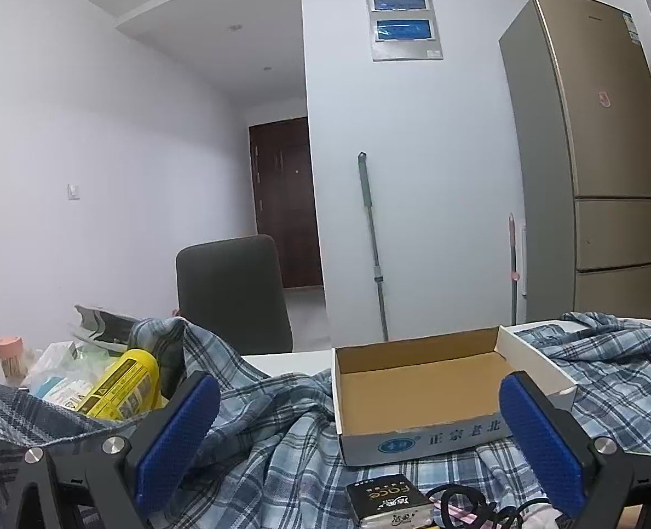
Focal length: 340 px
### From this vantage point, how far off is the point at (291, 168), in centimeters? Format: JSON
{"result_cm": 410.7}

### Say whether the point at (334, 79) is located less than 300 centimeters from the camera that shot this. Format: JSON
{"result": true}

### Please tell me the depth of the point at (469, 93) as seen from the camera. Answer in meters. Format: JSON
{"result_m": 1.293}

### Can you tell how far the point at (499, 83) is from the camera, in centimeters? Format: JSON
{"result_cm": 125.5}

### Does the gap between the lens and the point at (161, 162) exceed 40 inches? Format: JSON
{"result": true}

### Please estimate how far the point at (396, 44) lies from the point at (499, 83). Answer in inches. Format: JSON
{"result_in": 20.3}

